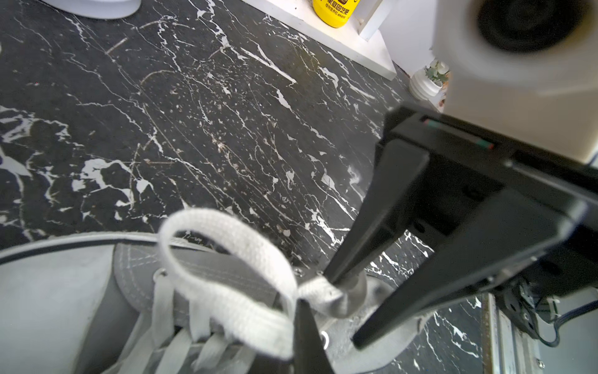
From the fingertips, how far forward (along the gripper axis) is the yellow can (cm)? Answer: About 37.1 centimetres.
The yellow can, left or right of the fingertips, and how much (cm)? Answer: Right: 7.2 centimetres.
